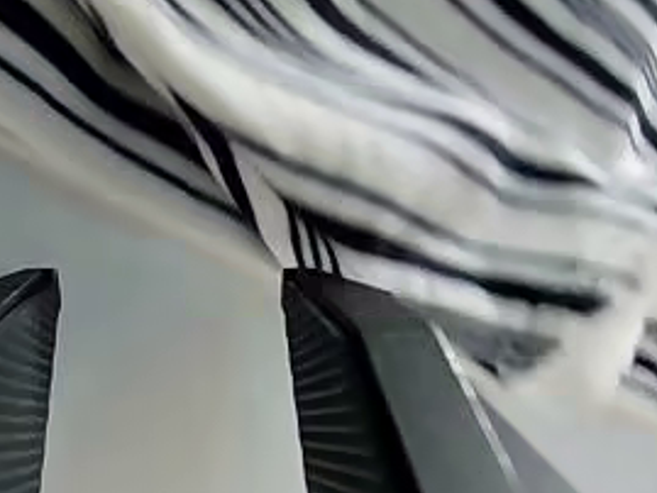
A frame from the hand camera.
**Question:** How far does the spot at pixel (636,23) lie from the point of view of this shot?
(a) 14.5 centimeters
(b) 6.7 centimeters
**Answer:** (a)

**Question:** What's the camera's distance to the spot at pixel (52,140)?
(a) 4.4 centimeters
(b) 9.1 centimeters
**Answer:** (b)

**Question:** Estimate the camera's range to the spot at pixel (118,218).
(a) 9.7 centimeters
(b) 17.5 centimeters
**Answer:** (a)

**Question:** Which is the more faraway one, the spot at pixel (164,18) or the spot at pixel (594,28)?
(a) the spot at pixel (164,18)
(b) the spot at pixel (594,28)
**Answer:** (b)

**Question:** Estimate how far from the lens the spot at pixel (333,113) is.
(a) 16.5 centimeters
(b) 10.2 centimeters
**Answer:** (b)

